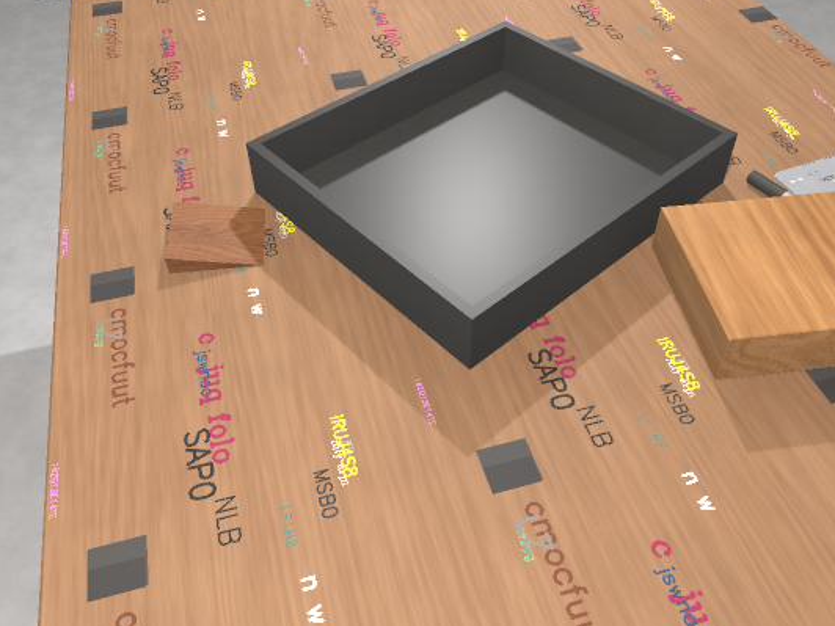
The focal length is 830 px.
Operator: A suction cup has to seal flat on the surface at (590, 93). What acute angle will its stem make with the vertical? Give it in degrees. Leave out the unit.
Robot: 90
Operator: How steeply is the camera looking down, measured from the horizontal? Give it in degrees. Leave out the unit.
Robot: 47
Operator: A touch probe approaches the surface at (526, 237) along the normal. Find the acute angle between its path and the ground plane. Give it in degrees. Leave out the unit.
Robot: 90
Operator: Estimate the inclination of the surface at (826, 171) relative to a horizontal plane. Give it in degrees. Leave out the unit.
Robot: 0
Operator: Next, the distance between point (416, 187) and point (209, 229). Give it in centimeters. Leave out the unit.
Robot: 15.3
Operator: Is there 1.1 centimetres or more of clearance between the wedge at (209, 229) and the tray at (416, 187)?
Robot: no
